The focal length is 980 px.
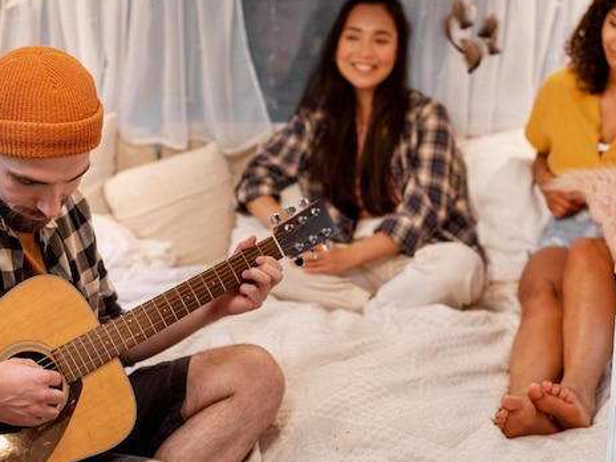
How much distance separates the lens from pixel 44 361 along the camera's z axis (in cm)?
163

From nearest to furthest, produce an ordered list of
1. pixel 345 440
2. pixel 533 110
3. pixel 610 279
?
pixel 345 440 → pixel 610 279 → pixel 533 110

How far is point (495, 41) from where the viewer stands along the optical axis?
3.13 metres

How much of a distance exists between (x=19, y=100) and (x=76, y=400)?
19.9 inches

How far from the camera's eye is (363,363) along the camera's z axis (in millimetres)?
2297

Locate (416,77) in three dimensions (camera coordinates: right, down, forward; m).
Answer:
(0.36, -0.50, 3.23)

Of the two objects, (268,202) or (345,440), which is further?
(268,202)

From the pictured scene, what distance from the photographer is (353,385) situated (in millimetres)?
2182

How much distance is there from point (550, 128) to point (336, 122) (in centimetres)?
62

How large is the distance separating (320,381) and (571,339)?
1.92 ft

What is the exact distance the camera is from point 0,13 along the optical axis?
9.85ft

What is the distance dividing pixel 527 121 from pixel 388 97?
454mm

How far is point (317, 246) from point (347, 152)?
46.6 inches

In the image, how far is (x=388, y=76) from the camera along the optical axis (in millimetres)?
2944

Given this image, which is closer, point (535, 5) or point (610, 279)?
point (610, 279)

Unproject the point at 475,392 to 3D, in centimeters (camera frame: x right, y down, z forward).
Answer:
(38, 37, 225)

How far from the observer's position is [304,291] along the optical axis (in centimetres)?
277

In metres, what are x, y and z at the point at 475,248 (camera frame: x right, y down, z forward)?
(0.50, 0.05, 2.93)

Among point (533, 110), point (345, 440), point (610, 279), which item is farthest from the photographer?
point (533, 110)

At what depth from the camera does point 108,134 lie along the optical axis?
10.2ft

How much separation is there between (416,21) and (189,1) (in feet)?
2.40

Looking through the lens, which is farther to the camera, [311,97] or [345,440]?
[311,97]

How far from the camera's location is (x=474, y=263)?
2.79 meters
